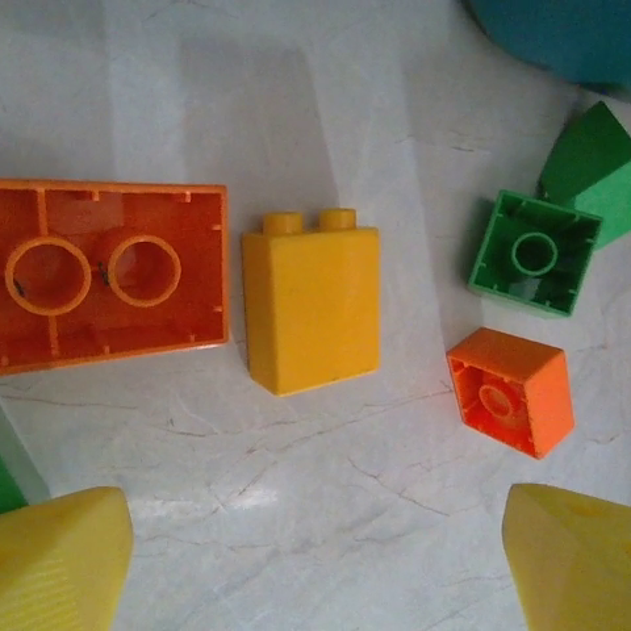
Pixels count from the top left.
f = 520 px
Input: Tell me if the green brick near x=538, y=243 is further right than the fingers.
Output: Yes
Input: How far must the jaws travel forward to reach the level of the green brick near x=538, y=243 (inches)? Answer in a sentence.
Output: The remaining forward travel before the fingers are even with the green brick near x=538, y=243 is 3.4 inches.
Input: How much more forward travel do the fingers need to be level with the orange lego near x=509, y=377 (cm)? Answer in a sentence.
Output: The forward distance from the fingertips along the gripper's pointing direction to the orange lego near x=509, y=377 is 6.1 centimeters.
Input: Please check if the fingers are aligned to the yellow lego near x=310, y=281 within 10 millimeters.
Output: No
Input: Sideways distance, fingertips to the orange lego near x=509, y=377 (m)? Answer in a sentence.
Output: The TCP must translate sideways to align with the orange lego near x=509, y=377, by 0.058 meters to the right.
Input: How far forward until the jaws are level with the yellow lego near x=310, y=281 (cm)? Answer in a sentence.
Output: The along-axis distance from the fingertips to the yellow lego near x=310, y=281 works out to 4.5 centimeters.
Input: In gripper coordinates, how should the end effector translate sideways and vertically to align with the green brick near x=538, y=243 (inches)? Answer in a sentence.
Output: The sideways and vertical offset from the gripper's axis to the green brick near x=538, y=243 is 2.8 inches to the right and 0.9 inches up.
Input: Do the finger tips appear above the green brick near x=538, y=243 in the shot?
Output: No.
